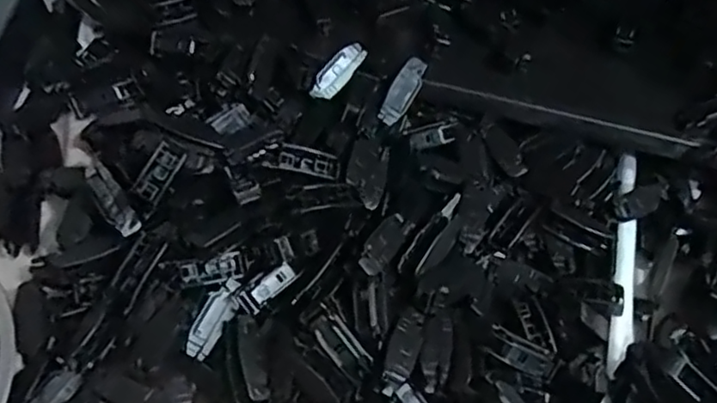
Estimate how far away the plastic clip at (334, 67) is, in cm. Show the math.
Endpoints: (360, 45), (312, 97)
Real size ≈ 4.9 cm
Apparent size = sqrt((360 - 312)^2 + (97 - 45)^2) = 71 px
Focal length ≈ 630 px
Depth = focal length * real size / apparent size = 630 * 4.9 / 71 = 43.5 cm
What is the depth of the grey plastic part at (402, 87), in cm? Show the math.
Endpoints: (421, 60), (383, 123)
Real size ≈ 5.1 cm
Apparent size = sqrt((421 - 383)^2 + (123 - 60)^2) = 74 px
Depth = focal length * real size / apparent size = 630 * 5.1 / 74 = 43.4 cm
